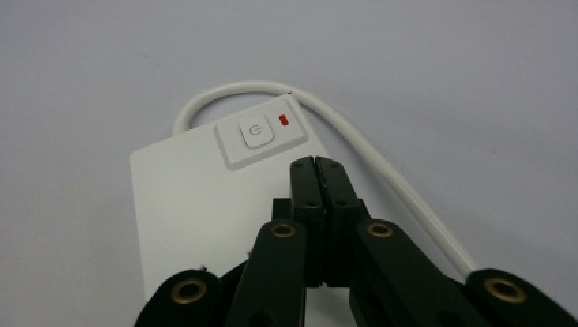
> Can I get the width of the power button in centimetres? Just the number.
1.3
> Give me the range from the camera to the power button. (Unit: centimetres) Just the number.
13.7
